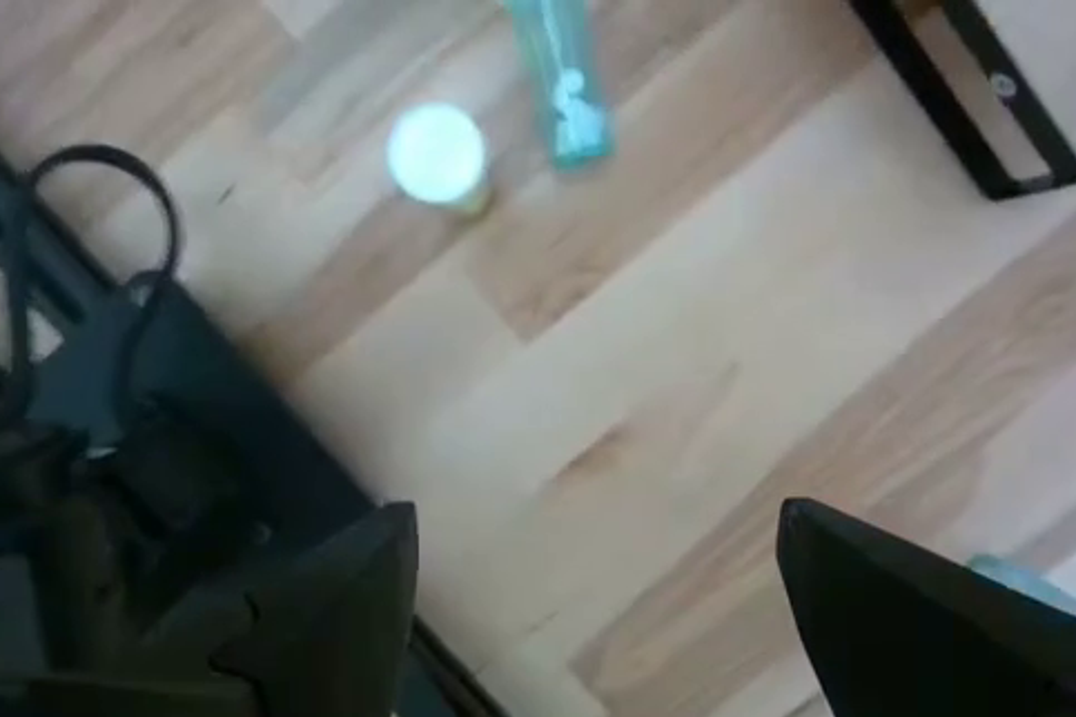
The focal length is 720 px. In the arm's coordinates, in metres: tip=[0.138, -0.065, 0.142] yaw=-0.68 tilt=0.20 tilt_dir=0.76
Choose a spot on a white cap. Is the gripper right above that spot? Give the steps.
White cap: pixel (439, 143)
Where the gripper would land: (550, 394)
Error right in the image ≈ -0.032 m
Error up in the image ≈ 0.077 m
Image right, in the arm's axes = (cos(yaw), sin(yaw)) = (cos(-0.68), sin(-0.68)) = (0.778, -0.629)
Image up, in the arm's axes = (-sin(yaw), cos(yaw)) = (0.629, 0.778)
Move = error right × image right + error up × image up = -0.032 × (0.778, -0.629) + 0.077 × (0.629, 0.778) = (0.024, 0.080) m
New position = tip + move = (0.138, -0.065) + (0.024, 0.080) = (0.162, 0.015) m
Distance to move = √(0.024² + 0.080²) = 0.084 m
Lined up (within 0.02 m)? 0.084 ≥ 0.02, so no
